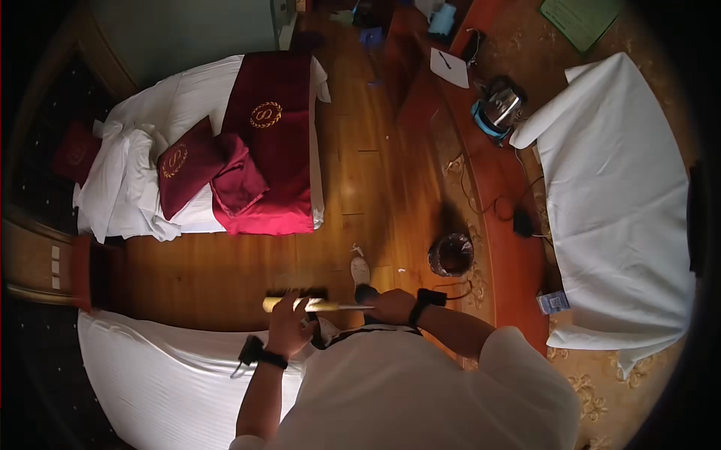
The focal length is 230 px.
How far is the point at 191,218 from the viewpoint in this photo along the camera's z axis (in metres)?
1.038

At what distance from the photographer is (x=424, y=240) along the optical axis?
4.852ft

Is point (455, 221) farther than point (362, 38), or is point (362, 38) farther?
point (362, 38)

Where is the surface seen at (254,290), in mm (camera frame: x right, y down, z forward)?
(-625, 446, 1317)

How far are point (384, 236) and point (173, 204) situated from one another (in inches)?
49.91

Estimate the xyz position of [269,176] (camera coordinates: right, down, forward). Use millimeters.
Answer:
(-393, -207, 1022)

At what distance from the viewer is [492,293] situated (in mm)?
671

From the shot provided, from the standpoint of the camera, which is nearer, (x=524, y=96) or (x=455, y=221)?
(x=524, y=96)

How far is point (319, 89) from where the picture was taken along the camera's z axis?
5.223 feet

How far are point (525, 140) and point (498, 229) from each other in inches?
13.64

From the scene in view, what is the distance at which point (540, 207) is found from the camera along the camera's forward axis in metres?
0.725

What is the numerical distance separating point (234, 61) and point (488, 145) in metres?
1.639

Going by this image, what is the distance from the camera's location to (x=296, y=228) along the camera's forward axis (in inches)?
45.24

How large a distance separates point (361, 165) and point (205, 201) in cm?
103.6

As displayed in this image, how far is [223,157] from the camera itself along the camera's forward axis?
958 mm

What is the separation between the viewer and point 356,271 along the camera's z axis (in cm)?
132.3

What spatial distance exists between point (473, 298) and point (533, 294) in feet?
1.871

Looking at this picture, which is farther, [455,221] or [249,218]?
[455,221]

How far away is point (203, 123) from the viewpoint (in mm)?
998

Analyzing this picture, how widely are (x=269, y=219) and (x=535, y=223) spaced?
1.193m

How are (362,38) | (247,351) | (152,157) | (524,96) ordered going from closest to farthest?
(247,351), (524,96), (152,157), (362,38)

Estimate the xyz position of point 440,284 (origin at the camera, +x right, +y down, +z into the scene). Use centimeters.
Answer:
(55.9, 41.5, 137.2)

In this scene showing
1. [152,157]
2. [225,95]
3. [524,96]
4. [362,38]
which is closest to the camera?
[524,96]
